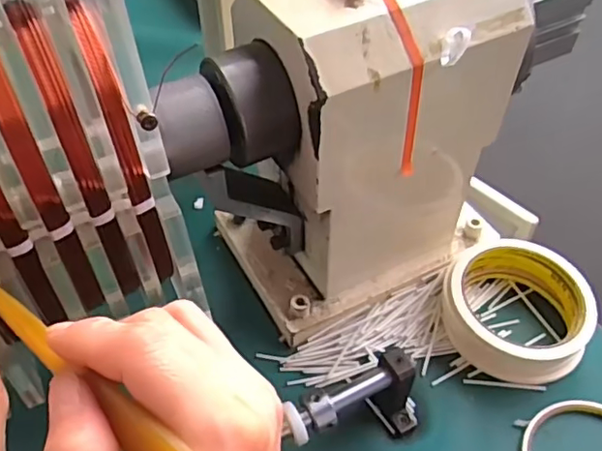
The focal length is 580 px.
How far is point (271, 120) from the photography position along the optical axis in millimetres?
312

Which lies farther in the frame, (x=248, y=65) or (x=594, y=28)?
(x=594, y=28)

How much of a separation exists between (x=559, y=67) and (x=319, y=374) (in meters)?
1.19

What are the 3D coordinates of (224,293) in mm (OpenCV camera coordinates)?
(-57, 51, 426)

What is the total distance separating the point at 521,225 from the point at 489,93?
27.6 centimetres

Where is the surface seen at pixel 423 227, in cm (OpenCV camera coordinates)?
(8.6, 0.2, 41.2)

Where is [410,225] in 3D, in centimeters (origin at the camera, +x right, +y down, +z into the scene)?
(7.6, 0.1, 40.5)

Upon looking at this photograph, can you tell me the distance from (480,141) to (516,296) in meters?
0.13

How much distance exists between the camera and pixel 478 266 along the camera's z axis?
16.89 inches

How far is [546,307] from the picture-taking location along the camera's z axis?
415 millimetres

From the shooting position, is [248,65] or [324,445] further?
[324,445]

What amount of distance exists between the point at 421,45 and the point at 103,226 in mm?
177

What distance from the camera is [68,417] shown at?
0.528 ft

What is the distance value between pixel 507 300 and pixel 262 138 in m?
0.23

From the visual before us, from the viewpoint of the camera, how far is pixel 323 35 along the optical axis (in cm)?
27.2

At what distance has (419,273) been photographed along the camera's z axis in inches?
16.64

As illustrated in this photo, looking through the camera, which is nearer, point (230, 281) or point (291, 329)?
point (291, 329)

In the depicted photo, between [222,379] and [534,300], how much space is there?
316mm

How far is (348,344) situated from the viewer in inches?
15.49

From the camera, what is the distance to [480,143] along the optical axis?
1.209 ft

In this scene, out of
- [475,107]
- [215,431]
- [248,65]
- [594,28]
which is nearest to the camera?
[215,431]

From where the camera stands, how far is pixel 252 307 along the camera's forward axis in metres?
0.42

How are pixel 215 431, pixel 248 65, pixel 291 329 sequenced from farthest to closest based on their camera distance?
1. pixel 291 329
2. pixel 248 65
3. pixel 215 431
